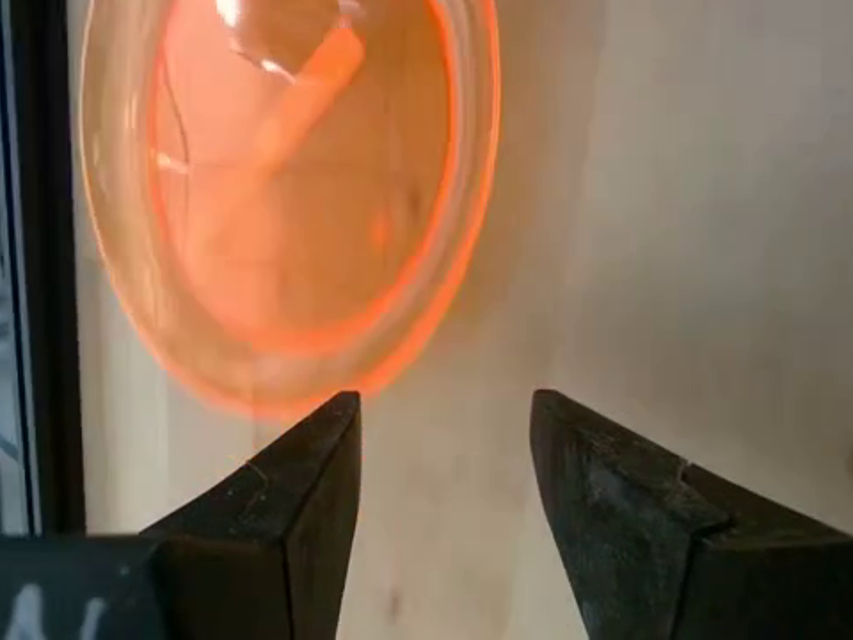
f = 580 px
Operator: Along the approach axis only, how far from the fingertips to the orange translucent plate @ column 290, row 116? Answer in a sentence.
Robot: Measured along the approach axis, the fingertips are short of the orange translucent plate @ column 290, row 116 by 80 mm.
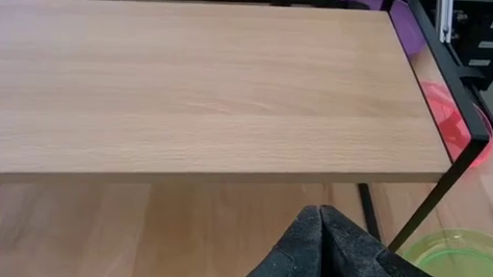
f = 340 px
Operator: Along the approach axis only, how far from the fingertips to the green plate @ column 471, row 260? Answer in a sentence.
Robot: Measured along the approach axis, the fingertips are short of the green plate @ column 471, row 260 by 189 mm.
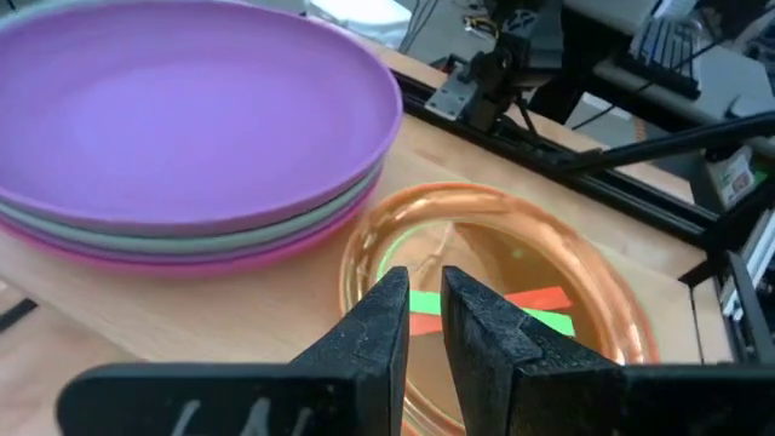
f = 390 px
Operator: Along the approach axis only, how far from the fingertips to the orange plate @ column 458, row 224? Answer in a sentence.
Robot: Measured along the approach axis, the fingertips are short of the orange plate @ column 458, row 224 by 130 mm.
